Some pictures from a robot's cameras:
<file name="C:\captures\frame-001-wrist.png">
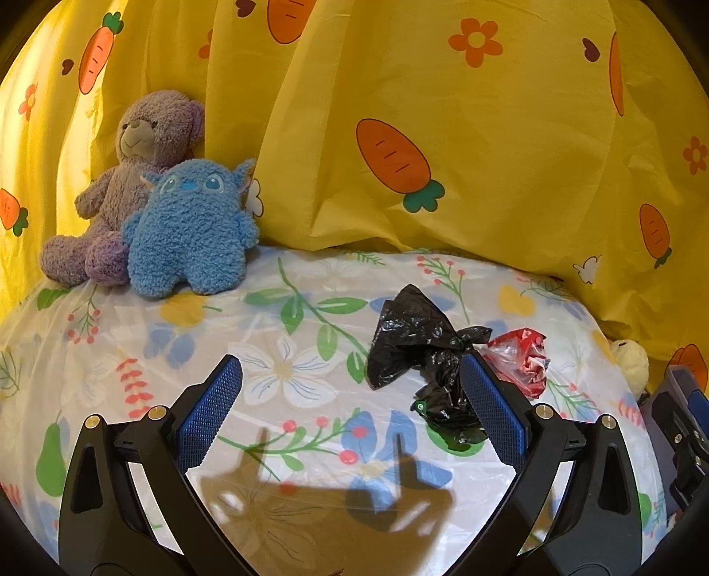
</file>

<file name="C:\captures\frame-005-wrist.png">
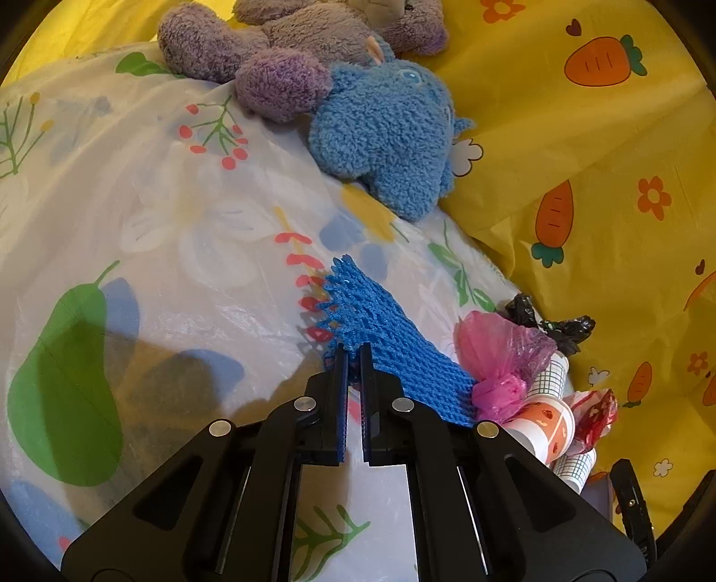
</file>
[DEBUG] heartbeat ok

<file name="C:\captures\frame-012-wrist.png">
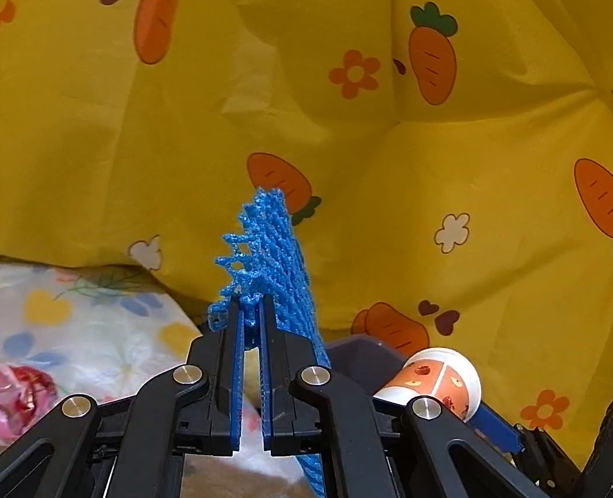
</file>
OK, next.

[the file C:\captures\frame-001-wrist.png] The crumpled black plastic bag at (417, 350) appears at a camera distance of ten inches.
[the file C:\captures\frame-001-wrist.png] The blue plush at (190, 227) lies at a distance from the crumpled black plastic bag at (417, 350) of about eleven inches.
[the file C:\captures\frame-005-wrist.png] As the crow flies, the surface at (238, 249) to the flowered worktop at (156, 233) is two inches.
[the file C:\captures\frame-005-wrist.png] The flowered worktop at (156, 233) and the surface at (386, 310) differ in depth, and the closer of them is the flowered worktop at (156, 233).
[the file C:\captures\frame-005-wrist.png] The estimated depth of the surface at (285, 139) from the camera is nine inches.
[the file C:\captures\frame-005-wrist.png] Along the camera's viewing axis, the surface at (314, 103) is eight inches out.
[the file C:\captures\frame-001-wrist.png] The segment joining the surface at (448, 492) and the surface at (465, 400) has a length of three inches.
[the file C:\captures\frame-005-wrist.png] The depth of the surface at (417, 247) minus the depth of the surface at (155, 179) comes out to six inches.
